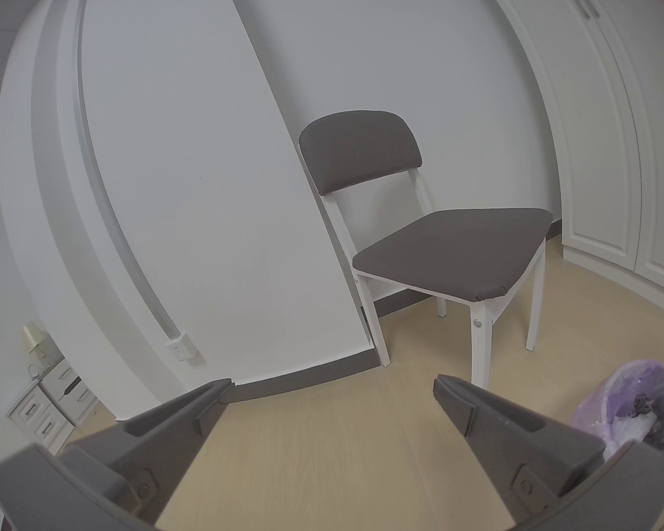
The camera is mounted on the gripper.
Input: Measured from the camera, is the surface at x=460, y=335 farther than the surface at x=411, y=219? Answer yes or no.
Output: No.
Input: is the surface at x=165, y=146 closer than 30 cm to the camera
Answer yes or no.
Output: No.
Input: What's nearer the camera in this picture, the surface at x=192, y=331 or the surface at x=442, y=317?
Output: surface at x=192, y=331
